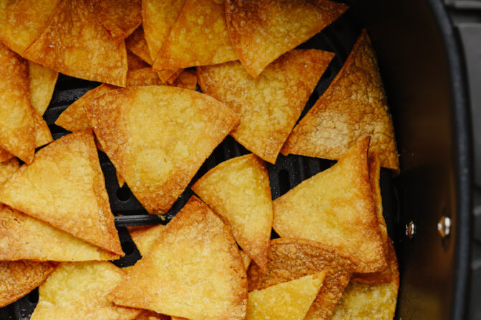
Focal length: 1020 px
[INFO] depth of the surface at [284, 202]: 48.8 centimetres
[INFO] the tortilla chip at pixel [158, 138] observed depth: 48.1 centimetres
[INFO] camera depth of the surface at [168, 241]: 48.3 centimetres
[INFO] the surface at [176, 48] depth value: 47.5 centimetres
[INFO] depth reading for the surface at [212, 286]: 47.8 centimetres
